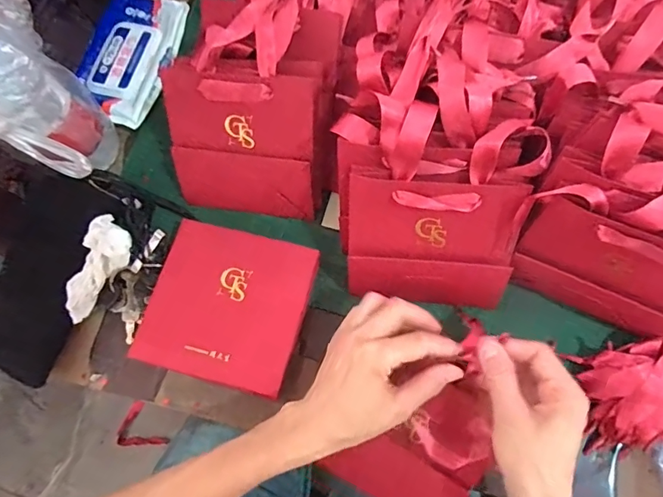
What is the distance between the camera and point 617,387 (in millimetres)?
361

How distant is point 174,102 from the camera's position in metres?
0.415

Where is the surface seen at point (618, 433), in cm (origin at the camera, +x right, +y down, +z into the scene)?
(24.2, 15.5, 36.2)

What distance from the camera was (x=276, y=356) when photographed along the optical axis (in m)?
0.400

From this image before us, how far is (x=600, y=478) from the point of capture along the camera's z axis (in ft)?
1.230

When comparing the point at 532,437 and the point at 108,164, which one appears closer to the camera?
the point at 532,437

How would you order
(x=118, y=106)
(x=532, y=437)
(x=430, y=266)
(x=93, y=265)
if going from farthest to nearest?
(x=118, y=106) → (x=93, y=265) → (x=430, y=266) → (x=532, y=437)

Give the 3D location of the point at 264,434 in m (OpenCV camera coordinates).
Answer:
(-0.050, 0.142, 0.340)

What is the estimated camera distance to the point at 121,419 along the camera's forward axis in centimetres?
89.7

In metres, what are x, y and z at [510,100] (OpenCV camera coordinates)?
(0.146, -0.120, 0.357)

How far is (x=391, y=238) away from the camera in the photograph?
38.2 centimetres

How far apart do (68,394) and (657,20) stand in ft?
3.567

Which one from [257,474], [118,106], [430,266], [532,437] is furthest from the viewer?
[118,106]

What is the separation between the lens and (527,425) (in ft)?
0.991

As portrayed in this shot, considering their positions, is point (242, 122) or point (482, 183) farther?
point (242, 122)

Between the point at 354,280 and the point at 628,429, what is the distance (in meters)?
0.262

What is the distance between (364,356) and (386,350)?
18 millimetres

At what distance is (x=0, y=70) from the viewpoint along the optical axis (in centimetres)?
34.9

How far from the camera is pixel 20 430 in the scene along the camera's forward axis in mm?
902

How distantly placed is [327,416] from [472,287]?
0.173 m

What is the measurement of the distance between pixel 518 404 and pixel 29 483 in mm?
966

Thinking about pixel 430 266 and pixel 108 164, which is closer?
pixel 430 266

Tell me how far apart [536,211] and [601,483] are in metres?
0.247
